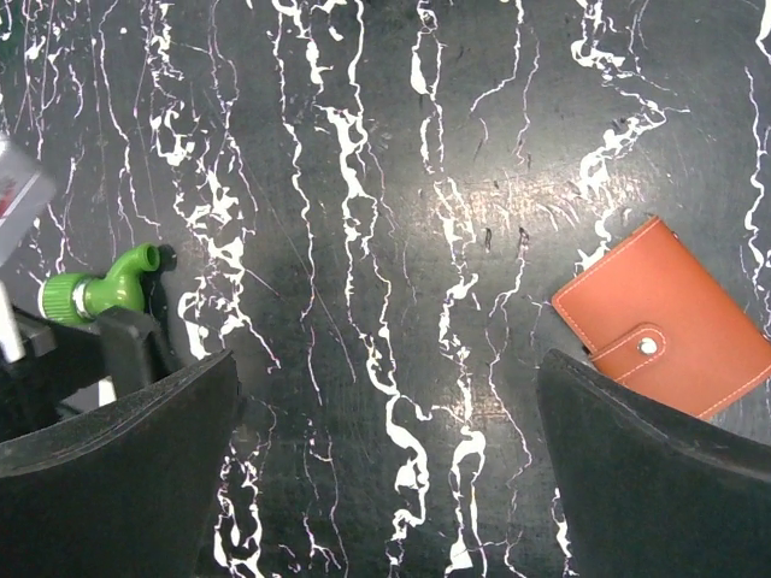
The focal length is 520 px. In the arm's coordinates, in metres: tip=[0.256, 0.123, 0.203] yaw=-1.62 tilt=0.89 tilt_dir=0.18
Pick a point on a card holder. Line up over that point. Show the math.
Card holder: pixel (666, 331)
Where the gripper would land: (465, 319)
Error right in the image ≈ 0.113 m
Error up in the image ≈ -0.004 m
Image right, in the arm's axes = (cos(yaw), sin(yaw)) = (cos(-1.62), sin(-1.62)) = (-0.049, -0.999)
Image up, in the arm's axes = (-sin(yaw), cos(yaw)) = (0.999, -0.049)
Move = error right * image right + error up * image up = 0.113 * (-0.049, -0.999) + (-0.004) * (0.999, -0.049) = (-0.010, -0.113) m
New position = tip + move = (0.256, 0.123) + (-0.010, -0.113) = (0.246, 0.010) m
Length of the move = sqrt((-0.010)^2 + (-0.113)^2) = 0.113 m
Lined up to begin with (within 0.02 m)? 0.113 >= 0.02, so no
